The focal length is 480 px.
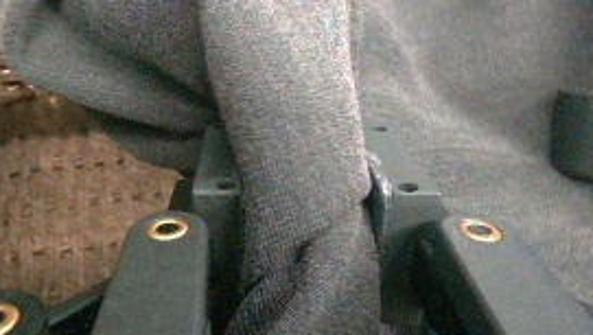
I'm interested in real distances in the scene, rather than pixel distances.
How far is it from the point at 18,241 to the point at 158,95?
6.44 inches

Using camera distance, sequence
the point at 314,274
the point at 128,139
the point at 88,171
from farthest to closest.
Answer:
the point at 88,171
the point at 128,139
the point at 314,274

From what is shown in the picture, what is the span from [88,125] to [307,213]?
0.764ft

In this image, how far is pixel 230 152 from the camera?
93 mm

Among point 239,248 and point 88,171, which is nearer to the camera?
point 239,248

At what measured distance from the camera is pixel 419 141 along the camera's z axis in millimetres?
137

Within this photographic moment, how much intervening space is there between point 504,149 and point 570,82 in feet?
0.09

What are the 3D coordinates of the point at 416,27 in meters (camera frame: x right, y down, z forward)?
(0.040, -0.047, 0.160)

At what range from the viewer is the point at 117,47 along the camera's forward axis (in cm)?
9.3

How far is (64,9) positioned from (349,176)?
0.216ft

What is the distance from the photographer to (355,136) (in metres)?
0.08

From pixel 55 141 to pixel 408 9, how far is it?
203mm

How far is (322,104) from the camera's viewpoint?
0.08 meters

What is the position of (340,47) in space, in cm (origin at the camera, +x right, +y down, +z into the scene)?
(0.8, -2.1, 8.3)

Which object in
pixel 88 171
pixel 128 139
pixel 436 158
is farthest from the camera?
pixel 88 171

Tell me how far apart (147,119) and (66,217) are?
0.523 ft

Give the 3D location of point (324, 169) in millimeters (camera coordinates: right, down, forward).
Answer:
(4, 0, 78)

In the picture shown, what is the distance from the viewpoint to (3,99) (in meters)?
0.26

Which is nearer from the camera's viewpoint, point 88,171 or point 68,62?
point 68,62

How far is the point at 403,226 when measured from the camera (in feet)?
0.27

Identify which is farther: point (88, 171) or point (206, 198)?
point (88, 171)

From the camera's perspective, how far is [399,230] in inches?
3.23

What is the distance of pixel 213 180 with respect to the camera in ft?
0.28
